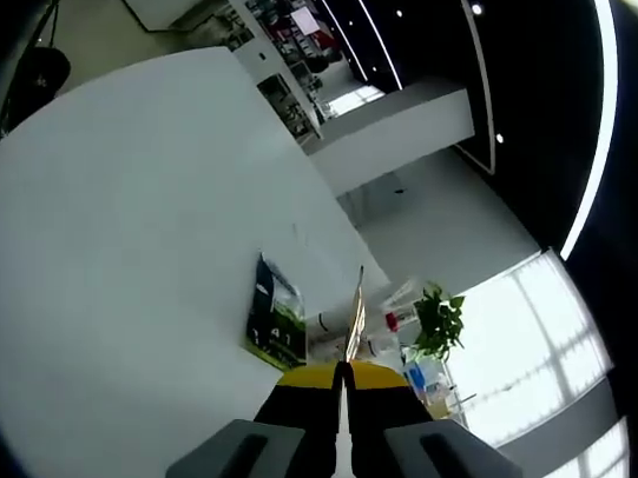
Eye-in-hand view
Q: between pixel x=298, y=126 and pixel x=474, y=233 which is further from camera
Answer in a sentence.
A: It would be pixel x=298, y=126.
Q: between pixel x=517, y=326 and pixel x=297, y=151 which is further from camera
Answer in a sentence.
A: It would be pixel x=517, y=326.
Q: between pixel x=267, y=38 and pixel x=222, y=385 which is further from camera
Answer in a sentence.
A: It would be pixel x=267, y=38.
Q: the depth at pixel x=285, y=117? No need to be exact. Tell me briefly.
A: 13 feet from the camera.
